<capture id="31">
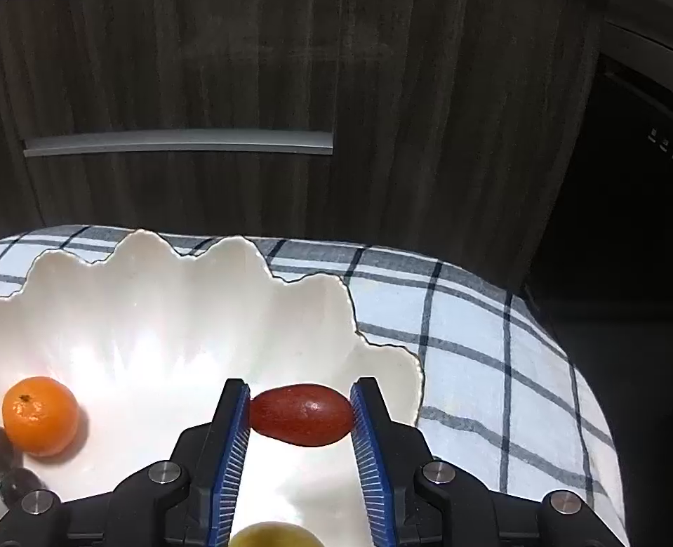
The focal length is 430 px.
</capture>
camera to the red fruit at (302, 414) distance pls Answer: ~4.3 inches.
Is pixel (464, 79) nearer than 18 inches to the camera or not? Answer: No.
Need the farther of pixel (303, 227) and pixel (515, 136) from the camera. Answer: Pixel (303, 227).
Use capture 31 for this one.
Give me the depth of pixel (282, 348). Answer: ~9.1 inches.
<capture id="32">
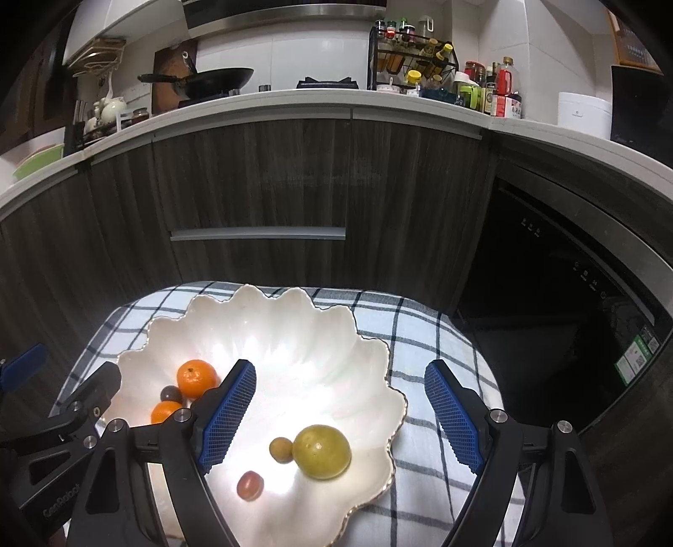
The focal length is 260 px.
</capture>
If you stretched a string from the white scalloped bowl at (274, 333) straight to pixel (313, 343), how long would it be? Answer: ~2.0 inches.
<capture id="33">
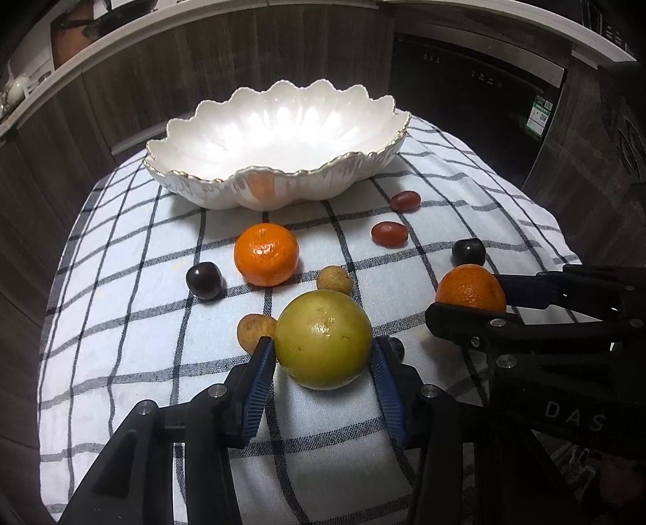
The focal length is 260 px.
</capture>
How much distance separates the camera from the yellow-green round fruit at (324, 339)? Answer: ~3.9 inches.
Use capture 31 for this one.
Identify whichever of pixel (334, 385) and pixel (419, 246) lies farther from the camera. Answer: Pixel (419, 246).
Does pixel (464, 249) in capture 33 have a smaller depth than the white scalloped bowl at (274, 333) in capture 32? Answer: Yes.
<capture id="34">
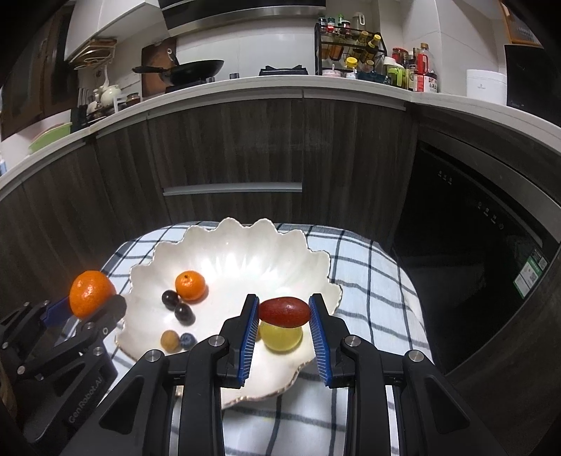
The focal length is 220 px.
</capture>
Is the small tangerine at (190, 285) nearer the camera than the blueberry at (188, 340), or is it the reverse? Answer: The blueberry.
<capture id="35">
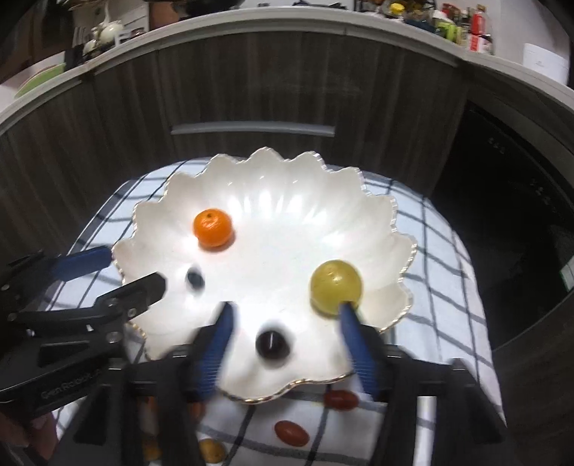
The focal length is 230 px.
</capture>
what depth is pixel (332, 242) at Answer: ~10.4 inches.
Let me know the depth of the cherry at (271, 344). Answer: ~5.5 inches.
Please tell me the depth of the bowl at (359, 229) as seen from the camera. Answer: ~9.8 inches.
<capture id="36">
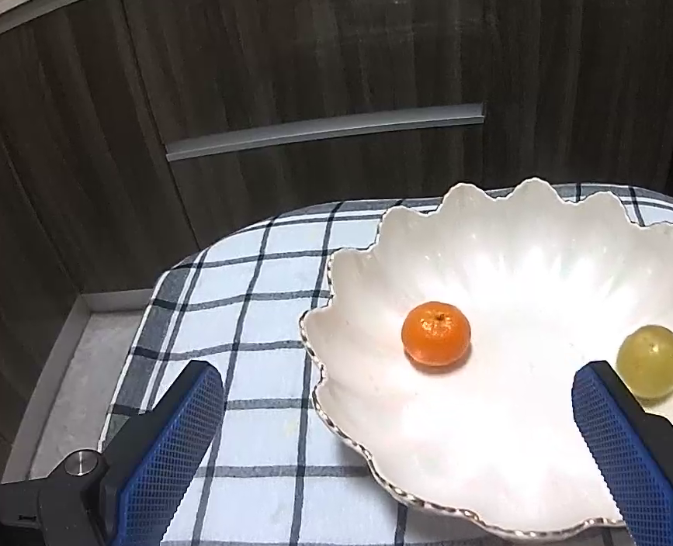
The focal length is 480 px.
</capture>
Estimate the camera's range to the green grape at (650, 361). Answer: ~9.5 inches.
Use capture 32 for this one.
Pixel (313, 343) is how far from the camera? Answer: ~11.1 inches.
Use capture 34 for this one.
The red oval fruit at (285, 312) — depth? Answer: ~4.3 inches.
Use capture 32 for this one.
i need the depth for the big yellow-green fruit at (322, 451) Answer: ~6.6 inches.
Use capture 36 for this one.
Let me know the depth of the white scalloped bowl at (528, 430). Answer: ~10.7 inches.
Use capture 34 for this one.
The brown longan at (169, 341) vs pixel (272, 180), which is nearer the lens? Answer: The brown longan at (169, 341).
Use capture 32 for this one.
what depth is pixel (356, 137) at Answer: ~22.3 inches.
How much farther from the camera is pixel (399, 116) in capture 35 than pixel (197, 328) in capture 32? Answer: 13.0 inches.
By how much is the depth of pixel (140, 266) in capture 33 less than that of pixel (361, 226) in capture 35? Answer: 2.3 inches.
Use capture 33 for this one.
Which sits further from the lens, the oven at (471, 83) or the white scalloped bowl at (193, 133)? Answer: The oven.
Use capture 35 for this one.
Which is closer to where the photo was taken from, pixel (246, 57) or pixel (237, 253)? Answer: Pixel (237, 253).
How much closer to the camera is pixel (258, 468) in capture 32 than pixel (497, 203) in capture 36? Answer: 7.1 inches.
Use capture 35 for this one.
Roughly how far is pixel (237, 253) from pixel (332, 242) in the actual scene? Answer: ~4.2 inches.
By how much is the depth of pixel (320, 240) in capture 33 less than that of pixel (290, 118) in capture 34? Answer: 16.4 inches.
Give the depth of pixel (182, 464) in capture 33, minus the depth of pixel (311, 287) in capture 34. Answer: -7.0 inches.
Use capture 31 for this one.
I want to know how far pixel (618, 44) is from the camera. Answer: ~18.0 inches.
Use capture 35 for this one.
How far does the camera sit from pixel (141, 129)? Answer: ~28.4 inches.
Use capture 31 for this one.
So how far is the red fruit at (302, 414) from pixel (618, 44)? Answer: ~25.8 inches.
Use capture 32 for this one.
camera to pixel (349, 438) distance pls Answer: ~8.1 inches.
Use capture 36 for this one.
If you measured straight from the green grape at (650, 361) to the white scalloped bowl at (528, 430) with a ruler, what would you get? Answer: ~3.5 inches.
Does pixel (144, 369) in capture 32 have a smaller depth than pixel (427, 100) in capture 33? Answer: Yes.
